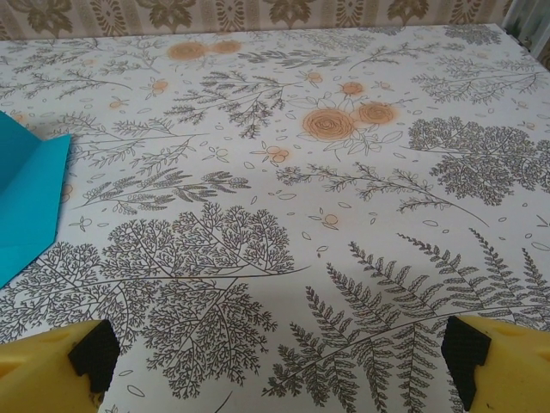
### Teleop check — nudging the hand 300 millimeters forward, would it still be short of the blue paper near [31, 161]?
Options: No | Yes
No

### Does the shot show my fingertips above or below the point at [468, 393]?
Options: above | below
above

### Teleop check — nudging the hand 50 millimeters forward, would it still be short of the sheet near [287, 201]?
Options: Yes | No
Yes

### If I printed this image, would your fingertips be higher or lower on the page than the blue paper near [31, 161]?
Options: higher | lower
lower

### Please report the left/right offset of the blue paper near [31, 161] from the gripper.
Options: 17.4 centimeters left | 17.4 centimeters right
17.4 centimeters left

